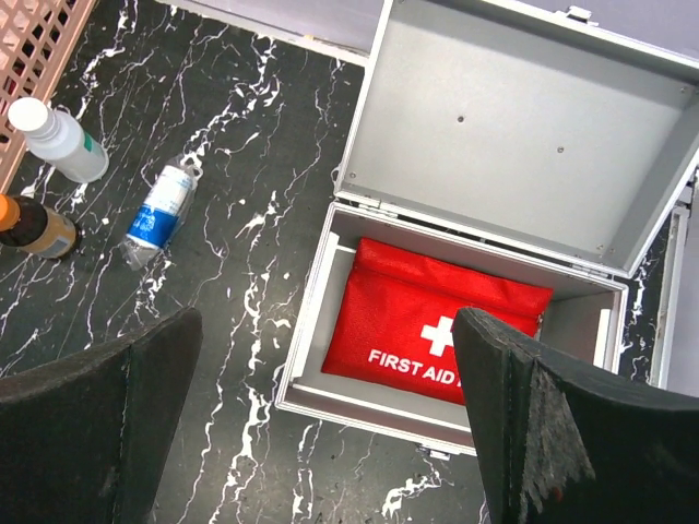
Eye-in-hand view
**Question:** With respect to the TCP, which is closer, the orange cap or the red woven-fabric pouch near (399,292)?
A: the red woven-fabric pouch
B: the orange cap
**Answer:** A

**Question:** How far off are the gripper fingertips from the white-capped bottle near (57,139)?
A: 21.0 cm
B: 34.4 cm
**Answer:** B

**Question:** Fingertips to the blue label, what's the distance?
A: 7.2 cm
B: 31.7 cm
C: 66.3 cm
D: 15.1 cm
**Answer:** B

